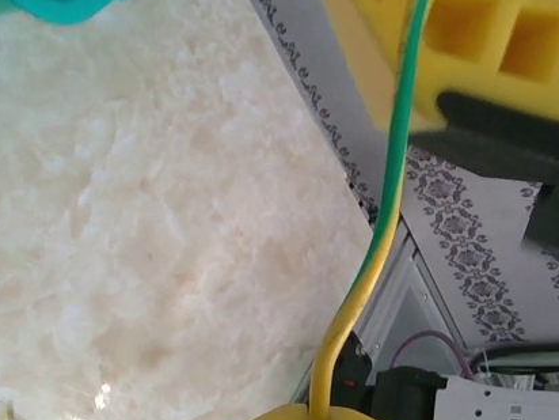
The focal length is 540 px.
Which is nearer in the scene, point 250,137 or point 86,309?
point 86,309

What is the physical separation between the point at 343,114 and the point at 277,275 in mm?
264

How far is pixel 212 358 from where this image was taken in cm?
46.0

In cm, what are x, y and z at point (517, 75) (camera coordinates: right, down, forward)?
(3.8, -2.2, 8.5)

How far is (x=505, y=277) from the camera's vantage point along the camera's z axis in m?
0.736

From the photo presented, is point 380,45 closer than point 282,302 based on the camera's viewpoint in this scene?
Yes

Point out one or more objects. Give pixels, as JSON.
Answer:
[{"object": "stretched cable", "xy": [395, 171]}]

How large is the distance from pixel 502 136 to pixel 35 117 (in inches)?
14.44

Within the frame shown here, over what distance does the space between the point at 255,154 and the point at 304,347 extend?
206mm

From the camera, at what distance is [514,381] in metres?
0.762

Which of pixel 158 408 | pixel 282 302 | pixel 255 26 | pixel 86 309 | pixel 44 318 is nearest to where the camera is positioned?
pixel 44 318

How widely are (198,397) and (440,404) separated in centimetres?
20.5

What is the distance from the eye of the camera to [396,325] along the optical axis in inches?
27.56

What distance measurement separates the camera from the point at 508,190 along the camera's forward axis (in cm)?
65.7

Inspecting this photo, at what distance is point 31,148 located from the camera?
1.238 feet

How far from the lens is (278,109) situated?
0.589 metres

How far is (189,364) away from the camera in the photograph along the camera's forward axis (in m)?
0.440

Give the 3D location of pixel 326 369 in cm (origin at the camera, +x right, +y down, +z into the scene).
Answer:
(0.8, 2.6, 8.6)
